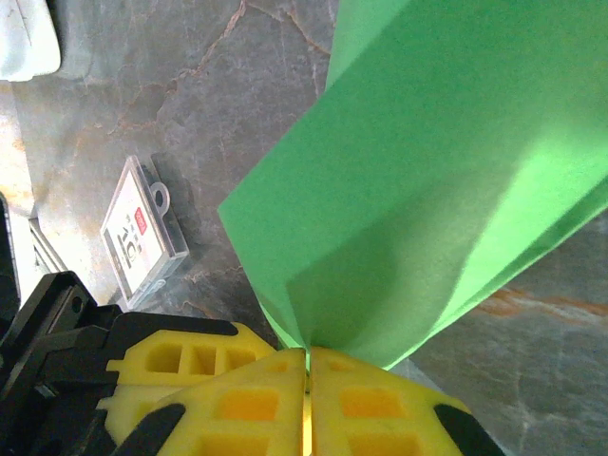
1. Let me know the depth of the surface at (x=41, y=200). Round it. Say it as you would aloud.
forty-three centimetres
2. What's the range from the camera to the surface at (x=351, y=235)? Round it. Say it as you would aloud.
eight centimetres
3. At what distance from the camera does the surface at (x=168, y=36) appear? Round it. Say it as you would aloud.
fifteen centimetres
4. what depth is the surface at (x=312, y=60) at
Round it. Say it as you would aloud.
ten centimetres
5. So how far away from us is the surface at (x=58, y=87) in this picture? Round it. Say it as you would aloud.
twenty-eight centimetres
